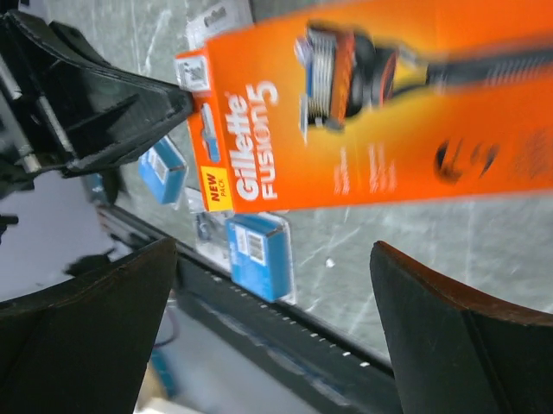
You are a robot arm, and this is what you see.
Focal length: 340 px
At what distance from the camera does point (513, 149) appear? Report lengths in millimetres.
~151 millimetres
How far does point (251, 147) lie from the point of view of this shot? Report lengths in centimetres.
~19.4 centimetres
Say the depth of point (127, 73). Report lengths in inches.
~8.1 inches
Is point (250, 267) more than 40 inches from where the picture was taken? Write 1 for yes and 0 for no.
0
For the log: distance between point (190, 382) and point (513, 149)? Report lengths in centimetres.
~79.0 centimetres
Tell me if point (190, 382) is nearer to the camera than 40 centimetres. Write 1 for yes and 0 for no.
0
